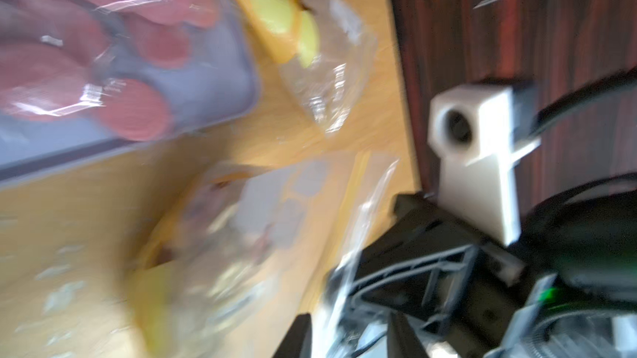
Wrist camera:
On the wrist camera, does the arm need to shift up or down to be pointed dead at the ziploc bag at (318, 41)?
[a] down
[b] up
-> [b]
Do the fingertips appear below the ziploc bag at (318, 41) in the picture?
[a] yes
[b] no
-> [a]
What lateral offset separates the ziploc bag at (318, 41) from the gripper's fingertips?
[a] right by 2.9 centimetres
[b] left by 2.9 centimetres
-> [b]
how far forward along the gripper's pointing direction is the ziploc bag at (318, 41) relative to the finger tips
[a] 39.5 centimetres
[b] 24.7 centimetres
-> [b]
